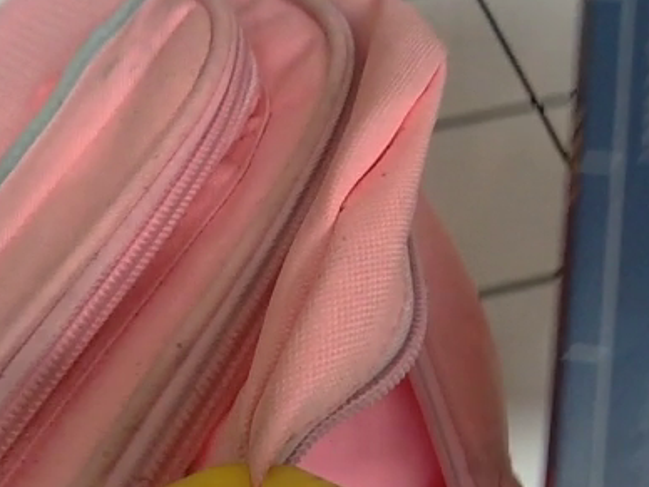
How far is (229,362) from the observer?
0.441 feet

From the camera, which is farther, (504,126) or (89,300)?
(504,126)

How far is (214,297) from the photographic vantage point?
14.1cm

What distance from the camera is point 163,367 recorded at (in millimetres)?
136

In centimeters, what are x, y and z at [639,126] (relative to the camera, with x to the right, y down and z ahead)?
(8.0, -3.0, 18.0)

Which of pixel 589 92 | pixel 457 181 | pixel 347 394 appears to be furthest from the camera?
pixel 457 181

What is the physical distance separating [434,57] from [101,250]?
8.5 cm

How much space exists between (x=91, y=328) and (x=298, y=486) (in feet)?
0.263

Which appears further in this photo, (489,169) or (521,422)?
(489,169)

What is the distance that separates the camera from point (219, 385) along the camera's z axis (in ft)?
0.436

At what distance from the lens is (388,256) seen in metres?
0.118

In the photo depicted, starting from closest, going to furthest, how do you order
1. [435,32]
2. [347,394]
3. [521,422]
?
[347,394] → [521,422] → [435,32]

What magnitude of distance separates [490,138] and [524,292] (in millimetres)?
91

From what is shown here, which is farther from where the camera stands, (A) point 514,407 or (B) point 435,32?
(B) point 435,32

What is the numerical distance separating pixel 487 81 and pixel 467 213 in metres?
0.090

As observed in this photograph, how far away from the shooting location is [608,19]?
0.607ft

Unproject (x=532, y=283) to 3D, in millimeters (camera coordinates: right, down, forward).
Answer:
(100, 20, 333)

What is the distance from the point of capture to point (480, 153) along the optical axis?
0.368 metres

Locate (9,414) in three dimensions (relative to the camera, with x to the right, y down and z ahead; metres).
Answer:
(-0.069, 0.038, 0.138)

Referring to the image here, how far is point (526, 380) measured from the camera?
30.9 cm

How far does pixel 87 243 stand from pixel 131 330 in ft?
0.075

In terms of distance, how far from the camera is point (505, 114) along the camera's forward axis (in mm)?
381

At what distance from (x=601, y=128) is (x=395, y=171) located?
0.261 ft
